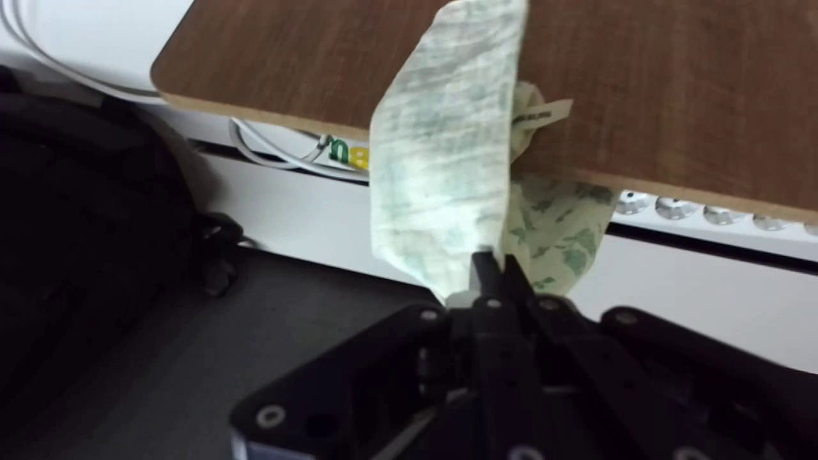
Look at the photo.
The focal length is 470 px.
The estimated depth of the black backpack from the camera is 0.54 m.
